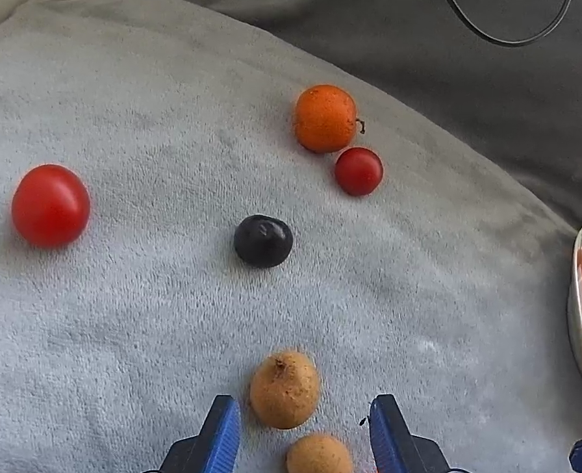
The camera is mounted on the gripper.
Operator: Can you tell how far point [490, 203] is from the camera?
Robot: Approximately 25.7 centimetres.
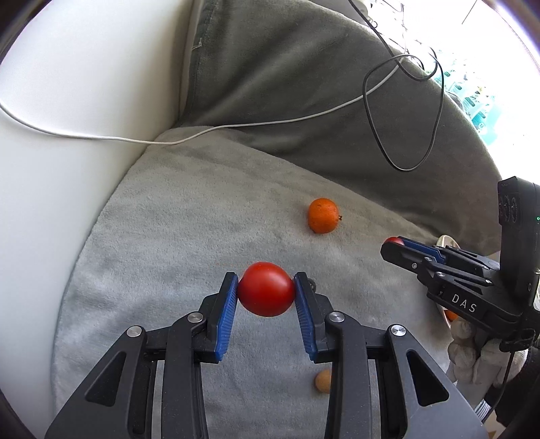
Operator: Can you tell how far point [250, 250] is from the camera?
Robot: Approximately 18.6 centimetres.
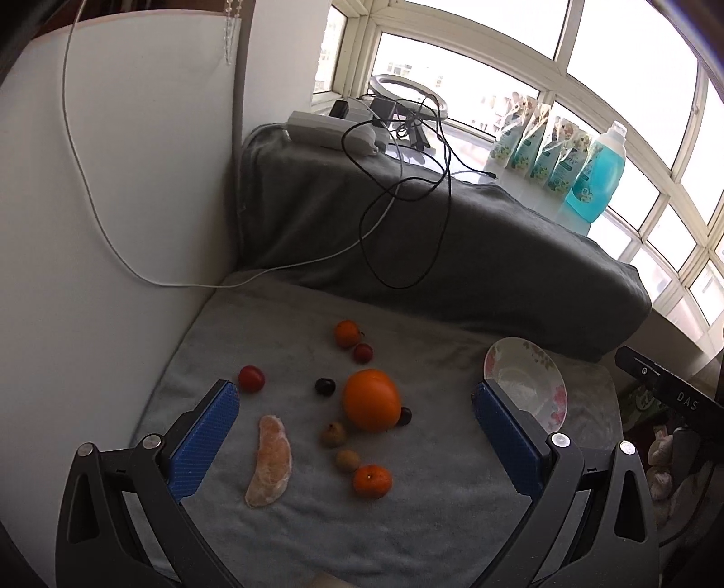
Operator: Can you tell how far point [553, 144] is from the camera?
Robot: Approximately 51.6 centimetres.
